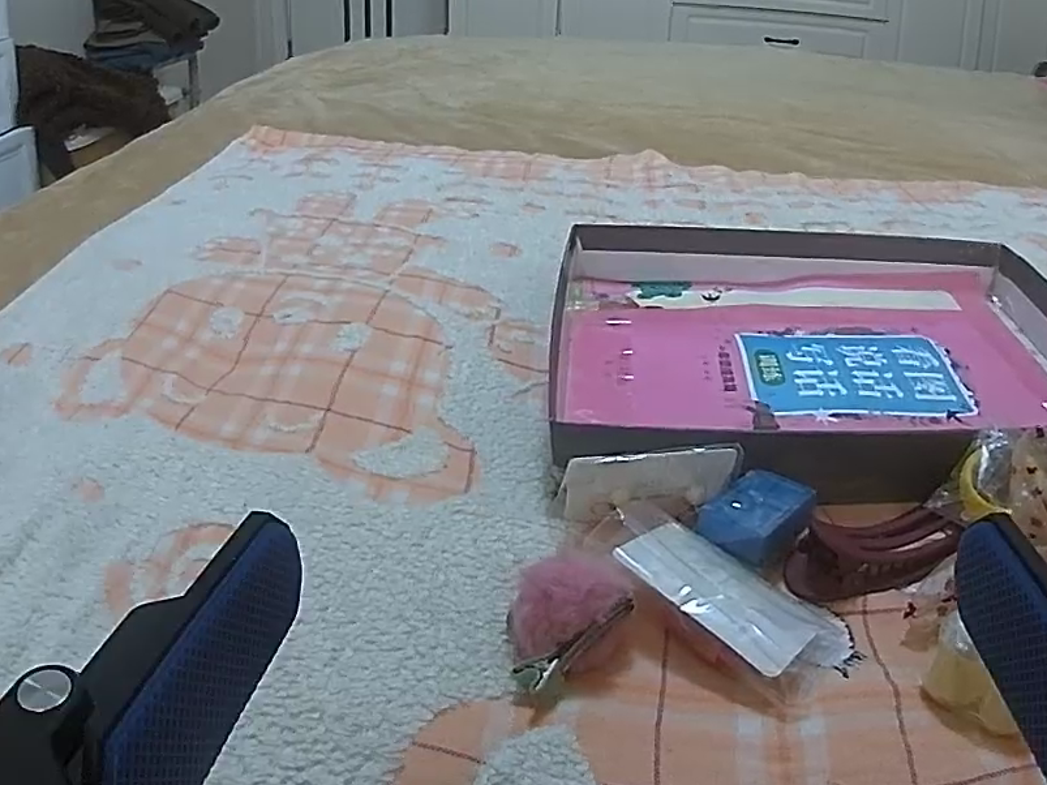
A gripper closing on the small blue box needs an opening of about 3.3 cm.
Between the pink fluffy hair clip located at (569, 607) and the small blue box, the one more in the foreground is the pink fluffy hair clip.
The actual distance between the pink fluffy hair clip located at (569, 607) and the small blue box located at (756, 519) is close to 8.2 cm.
